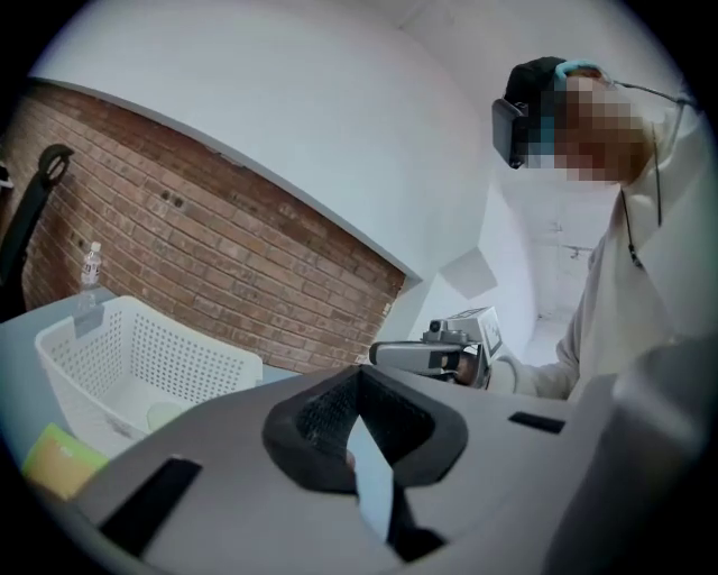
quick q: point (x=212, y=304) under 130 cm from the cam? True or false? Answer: True
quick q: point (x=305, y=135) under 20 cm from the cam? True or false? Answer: False
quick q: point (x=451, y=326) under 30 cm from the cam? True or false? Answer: True
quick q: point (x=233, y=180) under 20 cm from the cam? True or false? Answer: False
